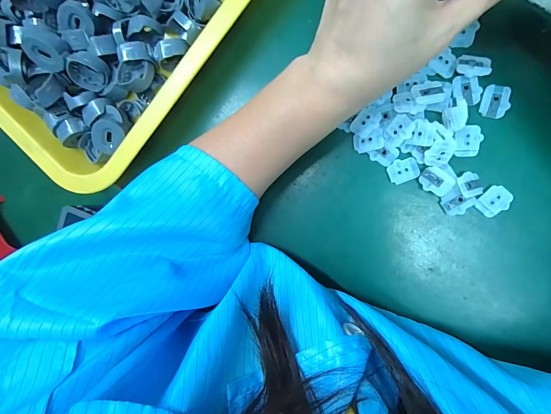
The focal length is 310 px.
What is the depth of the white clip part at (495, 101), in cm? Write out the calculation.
Endpoints: (495, 84), (495, 119)
Actual size ≈ 2.4 cm
Size in pixels = 119 - 84 = 35 px
Depth = focal length * actual size / size in pixels = 310 * 2.4 / 35 = 21.3 cm
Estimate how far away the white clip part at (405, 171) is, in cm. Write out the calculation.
Endpoints: (388, 176), (417, 165)
Actual size ≈ 2.3 cm
Size in pixels = sqrt((417 - 388)^2 + (176 - 165)^2) = 31 px
Depth = focal length * actual size / size in pixels = 310 * 2.3 / 31 = 23.0 cm
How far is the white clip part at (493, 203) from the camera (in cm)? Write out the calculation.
Endpoints: (482, 214), (507, 189)
Actual size ≈ 2.5 cm
Size in pixels = sqrt((507 - 482)^2 + (214 - 189)^2) = 35 px
Depth = focal length * actual size / size in pixels = 310 * 2.5 / 35 = 22.1 cm
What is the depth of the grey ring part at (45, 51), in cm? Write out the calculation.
Endpoints: (22, 29), (65, 64)
Actual size ≈ 4.2 cm
Size in pixels = sqrt((65 - 22)^2 + (64 - 29)^2) = 55 px
Depth = focal length * actual size / size in pixels = 310 * 4.2 / 55 = 23.7 cm
